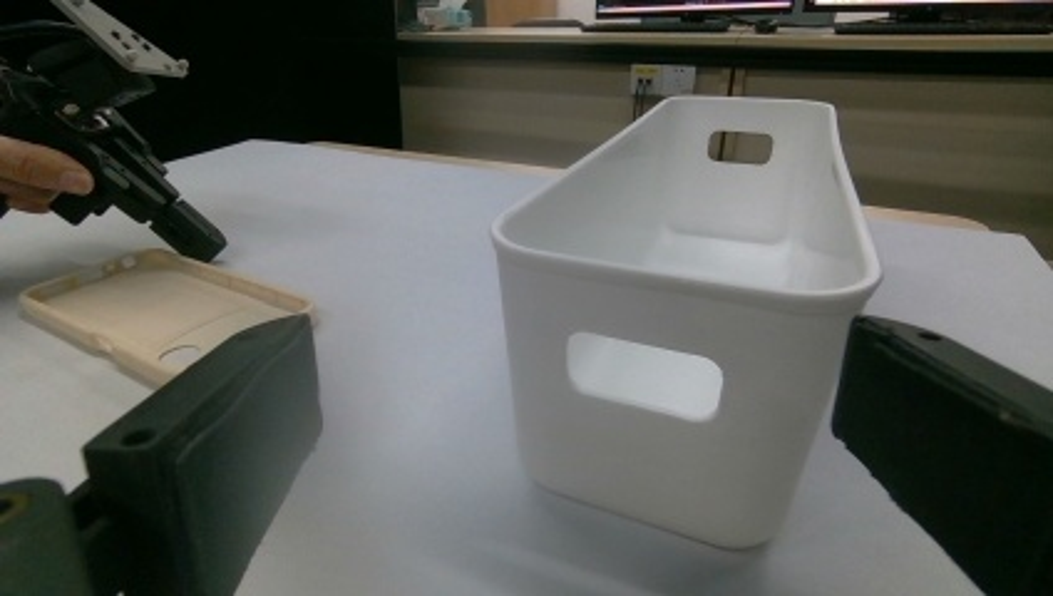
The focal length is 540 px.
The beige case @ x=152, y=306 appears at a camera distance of 31 cm.
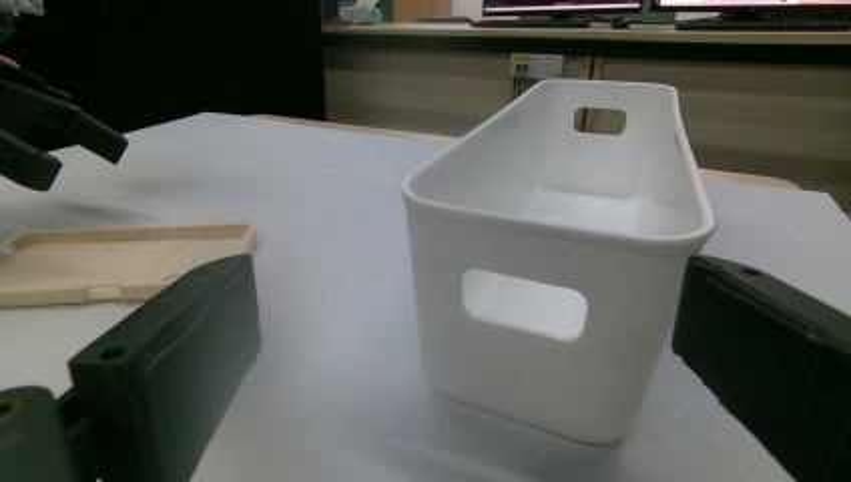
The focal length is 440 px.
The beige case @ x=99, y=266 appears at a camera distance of 29 cm.
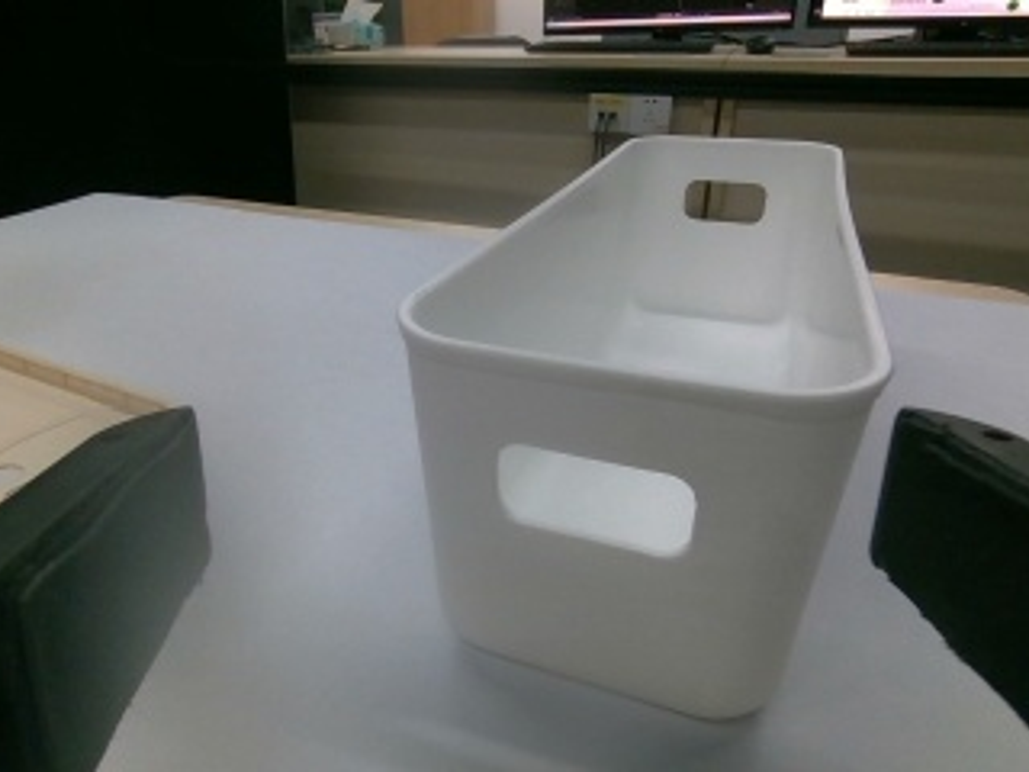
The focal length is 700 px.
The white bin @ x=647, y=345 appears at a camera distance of 35 cm.
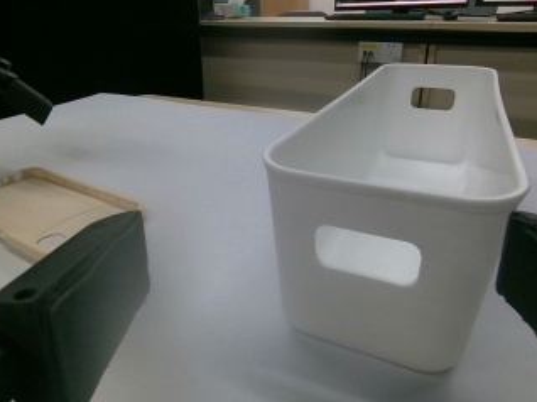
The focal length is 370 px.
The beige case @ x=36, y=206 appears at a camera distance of 31 cm.
